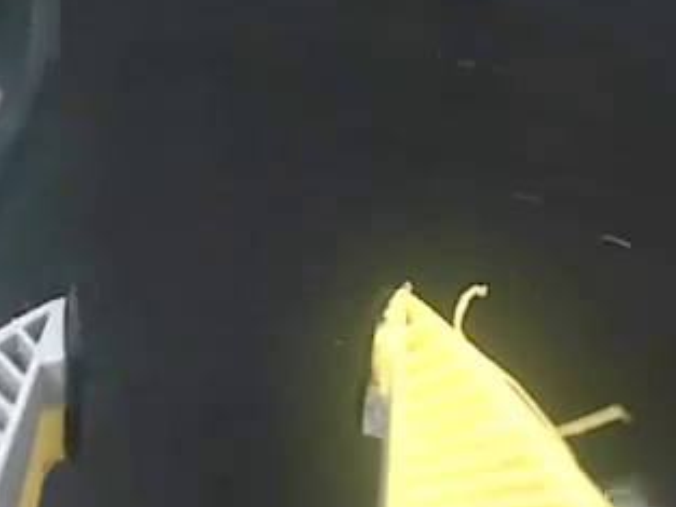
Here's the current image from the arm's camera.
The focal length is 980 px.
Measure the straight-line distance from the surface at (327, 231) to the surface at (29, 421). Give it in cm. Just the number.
14.9

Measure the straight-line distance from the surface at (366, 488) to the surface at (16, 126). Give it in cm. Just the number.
11.9

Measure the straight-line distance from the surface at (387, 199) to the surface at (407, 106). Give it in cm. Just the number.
3.4

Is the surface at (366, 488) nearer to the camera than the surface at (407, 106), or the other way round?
surface at (366, 488)

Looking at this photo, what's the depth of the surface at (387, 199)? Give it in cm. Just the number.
25.5

